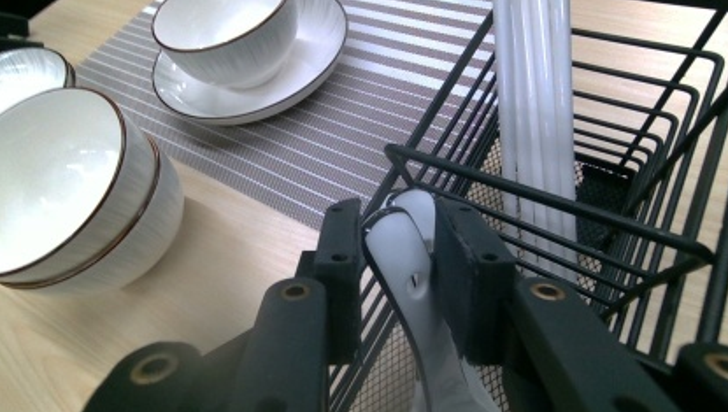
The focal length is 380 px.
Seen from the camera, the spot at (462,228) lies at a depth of 3.4in.
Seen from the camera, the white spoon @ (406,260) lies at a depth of 3.7in.
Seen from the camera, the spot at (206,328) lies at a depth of 9.5in.
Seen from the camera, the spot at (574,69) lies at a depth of 11.8in.
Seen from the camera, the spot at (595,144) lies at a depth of 10.2in.
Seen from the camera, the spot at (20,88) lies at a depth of 15.6in.
